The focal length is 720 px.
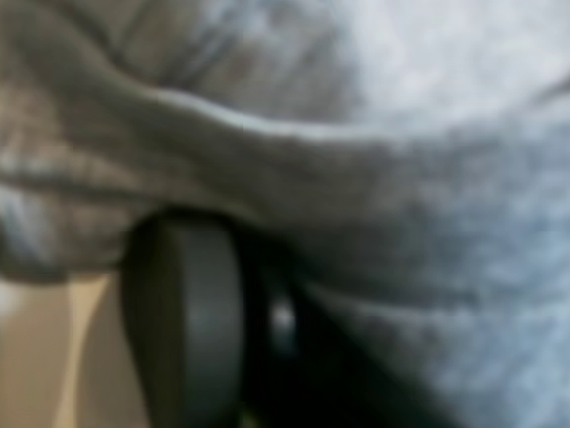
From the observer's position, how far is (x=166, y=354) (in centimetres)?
9.4

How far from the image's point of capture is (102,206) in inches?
4.24

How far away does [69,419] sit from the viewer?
120 millimetres

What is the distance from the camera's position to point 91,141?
0.105 metres

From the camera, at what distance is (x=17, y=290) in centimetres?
12.0

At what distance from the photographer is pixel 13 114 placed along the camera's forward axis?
10.5 cm

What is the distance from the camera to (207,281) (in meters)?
0.090

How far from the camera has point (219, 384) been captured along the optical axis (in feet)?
0.289

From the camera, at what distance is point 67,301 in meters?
0.122
